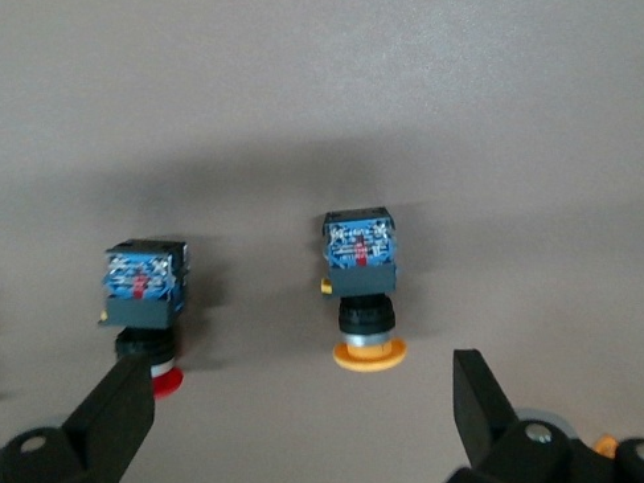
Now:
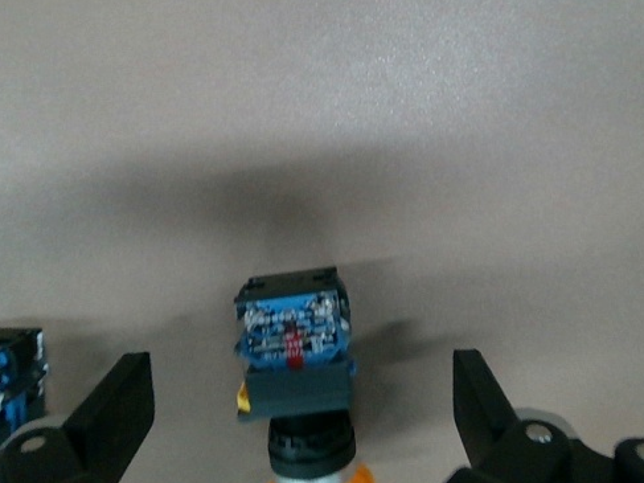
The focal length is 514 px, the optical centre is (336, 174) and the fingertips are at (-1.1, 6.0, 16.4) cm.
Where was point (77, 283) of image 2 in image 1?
[209, 214]
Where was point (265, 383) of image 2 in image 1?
[341, 275]
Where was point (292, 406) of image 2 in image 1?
[357, 290]
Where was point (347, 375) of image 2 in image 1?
[393, 272]
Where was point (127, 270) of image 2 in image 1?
[243, 205]
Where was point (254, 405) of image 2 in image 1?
[334, 289]
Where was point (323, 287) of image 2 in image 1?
[380, 216]
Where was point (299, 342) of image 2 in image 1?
[365, 248]
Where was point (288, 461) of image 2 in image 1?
[354, 324]
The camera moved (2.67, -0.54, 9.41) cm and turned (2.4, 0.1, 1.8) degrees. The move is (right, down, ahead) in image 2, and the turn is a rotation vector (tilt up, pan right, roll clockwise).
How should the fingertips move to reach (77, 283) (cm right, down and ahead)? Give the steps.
In image 1: (209, 214)
Lens distortion: small
With the camera's turn undone = (209, 214) rotated by (-2.4, -0.1, -1.8) degrees = (209, 240)
Parallax in x = 209 − 77 = 132 px
Pixels from centre = 209 − 336 = -127 px
Depth = (focal length × move right − pixels from centre × move ahead) / parallax = (514 × 2.67 − (-127) × 9.41) / 132 = (1372.38 − (-1195.07)) / 132 = 2567.45 / 132 = 19.5 cm
Right of the camera = (x − centre x) × depth / focal length = (77 − 336) × 19.5 / 514 = -9.8 cm
Down from the camera = (y − centre y) × depth / focal length = (283 − 174) × 19.5 / 514 = 4.1 cm
Offset = (right, down, depth) − fingertips = (-9.8, 4.1, 19.5) − (-1.1, 6.0, 16.4) = (-8.7, -1.9, 3.1) cm
If I closed now, would that point be between the fingertips? no
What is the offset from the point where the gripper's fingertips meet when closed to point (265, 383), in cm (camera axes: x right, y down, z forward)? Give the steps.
In image 1: (341, 275)
Lens distortion: small
With the camera's turn undone = (341, 275) rotated by (-2.4, -0.1, -1.8) degrees = (344, 297)
Parallax in y = 297 − 383 = -86 px
Pixels from centre = 297 − 174 = 123 px
Depth = (focal length × move down − pixels from centre × move ahead) / parallax = (514 × (-0.54) − 123 × 9.41) / (-86) = (-277.56 − 1157.43) / (-86) = -1434.99 / (-86) = 16.7 cm
Right of the camera = (x − centre x) × depth / focal length = (265 − 336) × 16.7 / 514 = -2.3 cm
Down from the camera = (y − centre y) × depth / focal length = (383 − 174) × 16.7 / 514 = 6.8 cm
Offset = (right, down, depth) − fingertips = (-2.3, 6.8, 16.7) − (-1.1, 6.0, 16.4) = (-1.2, 0.8, 0.3) cm
If I closed now, would that point be between the fingertips? yes
